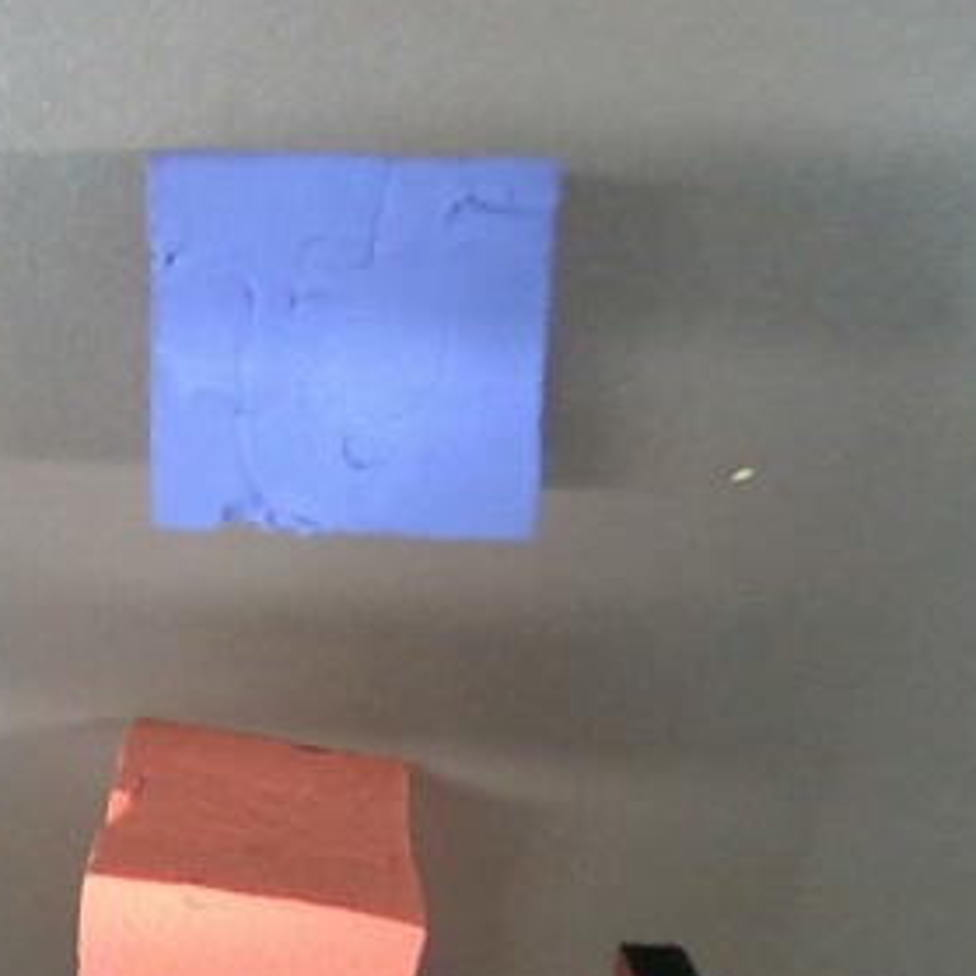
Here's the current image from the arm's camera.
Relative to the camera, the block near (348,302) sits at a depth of 8.2 inches.
